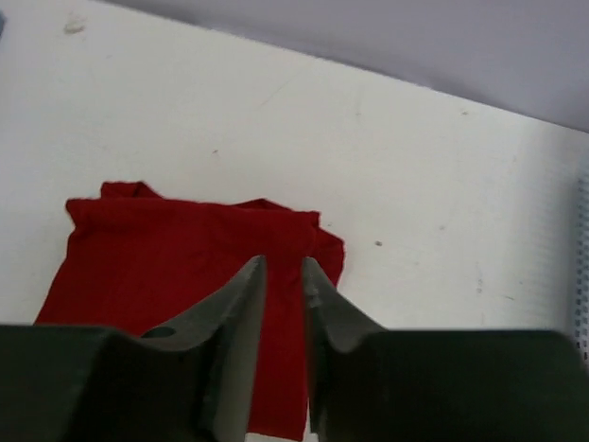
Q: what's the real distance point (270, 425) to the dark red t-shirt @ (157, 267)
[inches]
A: About 7.1 inches.
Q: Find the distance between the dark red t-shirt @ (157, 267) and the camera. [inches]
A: About 14.4 inches.
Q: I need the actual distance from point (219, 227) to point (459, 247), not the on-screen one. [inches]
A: About 9.9 inches.
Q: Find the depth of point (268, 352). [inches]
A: About 13.4 inches.
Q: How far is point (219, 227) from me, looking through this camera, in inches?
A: About 14.9 inches.
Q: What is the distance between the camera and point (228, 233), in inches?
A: About 14.8 inches.
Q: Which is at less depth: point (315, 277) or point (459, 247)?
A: Point (315, 277).
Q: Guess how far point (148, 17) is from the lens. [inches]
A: About 19.0 inches.
